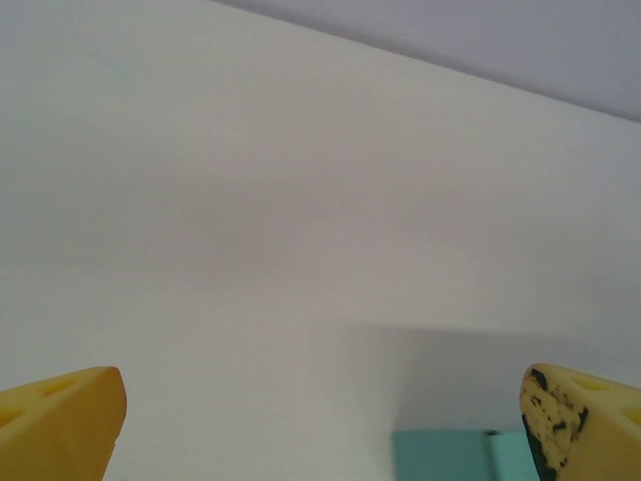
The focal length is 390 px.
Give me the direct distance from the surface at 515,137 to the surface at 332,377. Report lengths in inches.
14.5 inches

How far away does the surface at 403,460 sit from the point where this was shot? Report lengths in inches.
10.6 inches

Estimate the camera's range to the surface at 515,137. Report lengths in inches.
18.5 inches

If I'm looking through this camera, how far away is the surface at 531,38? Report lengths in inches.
17.7 inches

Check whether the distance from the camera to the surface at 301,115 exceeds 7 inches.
yep

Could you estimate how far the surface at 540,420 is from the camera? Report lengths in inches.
3.4 inches

